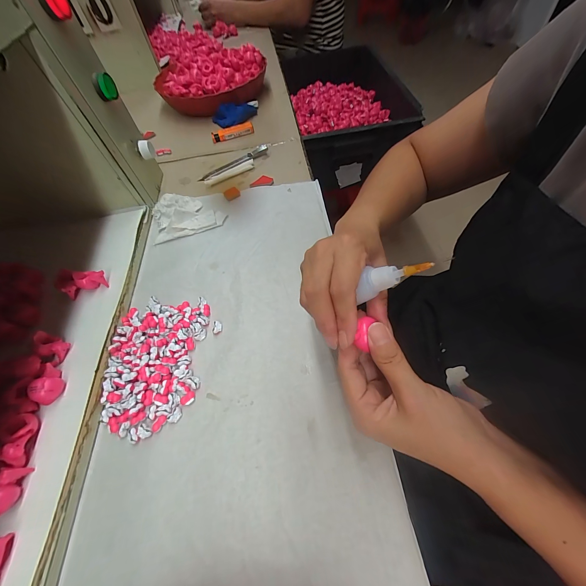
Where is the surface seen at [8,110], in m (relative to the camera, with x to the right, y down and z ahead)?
(-0.301, -0.193, 0.287)

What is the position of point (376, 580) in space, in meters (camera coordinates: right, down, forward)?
(0.057, 0.196, 0.185)

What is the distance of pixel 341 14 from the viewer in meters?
0.921

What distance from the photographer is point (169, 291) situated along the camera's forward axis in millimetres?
341

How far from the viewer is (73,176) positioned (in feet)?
1.168

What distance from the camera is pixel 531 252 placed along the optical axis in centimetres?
20.9

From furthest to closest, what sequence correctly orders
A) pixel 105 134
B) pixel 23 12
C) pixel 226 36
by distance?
pixel 226 36 → pixel 105 134 → pixel 23 12

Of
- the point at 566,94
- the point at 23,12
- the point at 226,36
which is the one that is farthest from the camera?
the point at 226,36

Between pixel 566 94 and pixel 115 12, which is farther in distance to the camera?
pixel 115 12

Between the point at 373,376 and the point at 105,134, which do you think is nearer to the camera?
the point at 373,376

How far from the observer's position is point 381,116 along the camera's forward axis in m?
0.781

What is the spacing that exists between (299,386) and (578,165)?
27.5 cm

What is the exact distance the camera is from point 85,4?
54.9cm

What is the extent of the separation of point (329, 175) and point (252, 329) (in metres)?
0.586

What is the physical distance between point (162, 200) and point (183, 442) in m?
0.336

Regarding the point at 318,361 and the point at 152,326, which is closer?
the point at 318,361

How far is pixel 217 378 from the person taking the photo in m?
0.275

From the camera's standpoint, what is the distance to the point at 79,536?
21.9 cm

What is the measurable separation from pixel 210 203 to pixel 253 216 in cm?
7.4

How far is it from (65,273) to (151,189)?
181 mm

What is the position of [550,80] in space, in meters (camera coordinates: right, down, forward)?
(0.190, -0.157, 0.200)

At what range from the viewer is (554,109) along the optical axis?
197 millimetres

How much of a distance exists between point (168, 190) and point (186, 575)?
1.604ft
